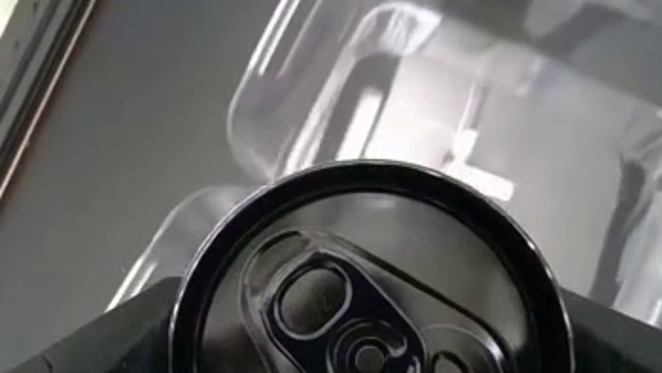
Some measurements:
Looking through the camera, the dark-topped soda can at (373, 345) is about 82 millimetres away.
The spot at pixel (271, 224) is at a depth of 88 millimetres.
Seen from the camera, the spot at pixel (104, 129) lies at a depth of 386 millimetres.
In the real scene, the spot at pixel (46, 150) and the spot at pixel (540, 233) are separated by 308 millimetres, point to point.
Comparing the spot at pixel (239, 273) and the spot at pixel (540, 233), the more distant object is the spot at pixel (540, 233).
